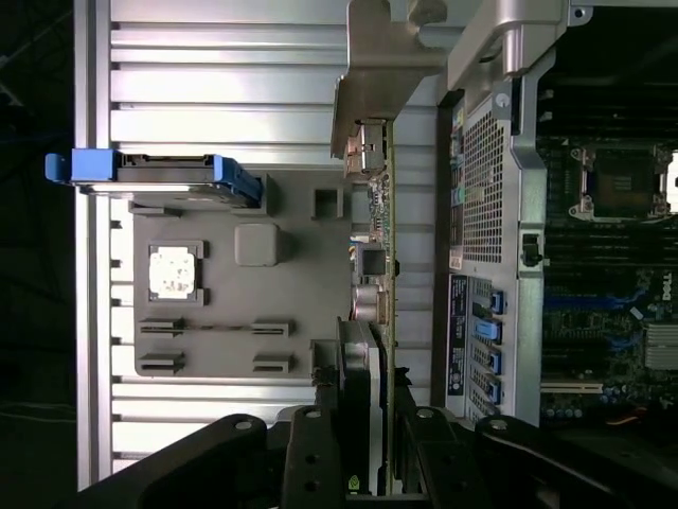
How far off is the gpu located at [377, 265] from whoever took this picture, in inches? Tell me briefly.
Answer: Maybe 5.6 inches.
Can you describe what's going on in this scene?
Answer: A black gripper is holding a circuit card with a metal bracket above a ridged silver work surface. Below it is a grey tray with slots holding a few computer parts, and an open Dell computer with its motherboard showing is on the right.
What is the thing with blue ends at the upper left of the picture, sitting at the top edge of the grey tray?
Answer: It looks like a drive in a caddy with blue plastic ends.
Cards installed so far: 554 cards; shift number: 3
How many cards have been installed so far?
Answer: So far, 554 cards have been installed.
